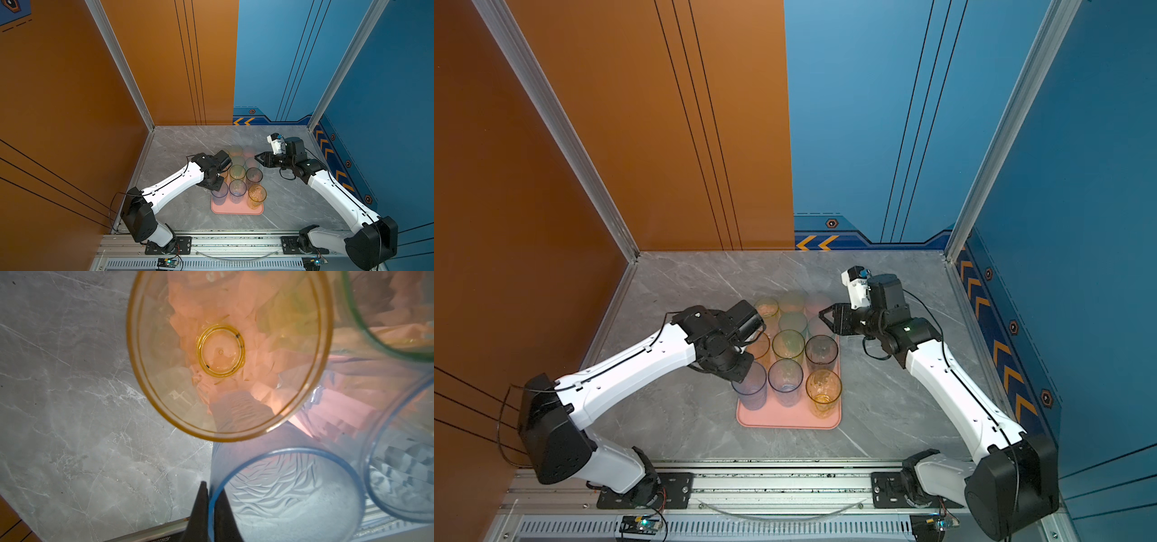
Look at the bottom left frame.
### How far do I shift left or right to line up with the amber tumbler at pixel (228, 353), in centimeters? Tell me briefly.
2.1cm to the right or so.

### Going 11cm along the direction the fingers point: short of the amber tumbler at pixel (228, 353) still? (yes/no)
Yes.

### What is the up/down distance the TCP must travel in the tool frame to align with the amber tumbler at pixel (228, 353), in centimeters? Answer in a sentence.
The amber tumbler at pixel (228, 353) is 5.4cm up.

